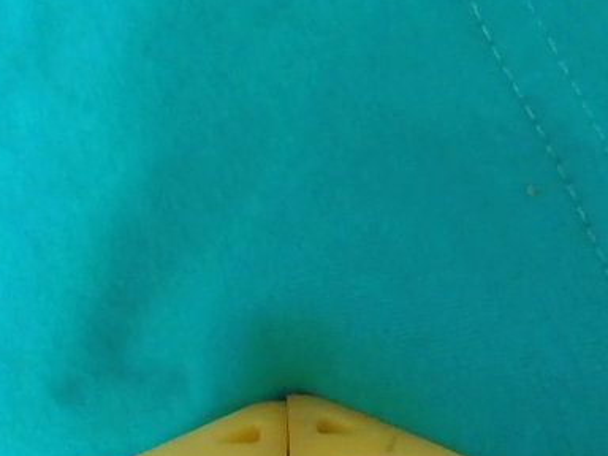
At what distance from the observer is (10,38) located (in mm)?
95

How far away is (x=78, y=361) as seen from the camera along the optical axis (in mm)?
99

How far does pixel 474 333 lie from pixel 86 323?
59 millimetres

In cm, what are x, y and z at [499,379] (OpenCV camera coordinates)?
(2.7, 2.1, 8.6)

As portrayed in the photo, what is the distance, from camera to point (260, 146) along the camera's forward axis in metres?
0.091

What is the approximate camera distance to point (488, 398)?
0.086 m

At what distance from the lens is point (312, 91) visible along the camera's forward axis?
0.089 metres

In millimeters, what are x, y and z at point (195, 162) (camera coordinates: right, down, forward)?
(-16, -10, 93)

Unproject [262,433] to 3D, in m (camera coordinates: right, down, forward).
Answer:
(-0.006, 0.027, 0.081)

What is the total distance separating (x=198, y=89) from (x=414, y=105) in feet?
0.104

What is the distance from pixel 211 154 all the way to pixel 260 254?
0.055ft

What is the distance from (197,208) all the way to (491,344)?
47mm

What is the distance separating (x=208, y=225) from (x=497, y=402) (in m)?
0.048

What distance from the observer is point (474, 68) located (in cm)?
8.6

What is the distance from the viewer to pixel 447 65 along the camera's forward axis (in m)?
0.086

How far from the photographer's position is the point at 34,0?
0.307 feet

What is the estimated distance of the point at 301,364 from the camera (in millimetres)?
91

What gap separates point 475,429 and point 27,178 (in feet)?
0.255
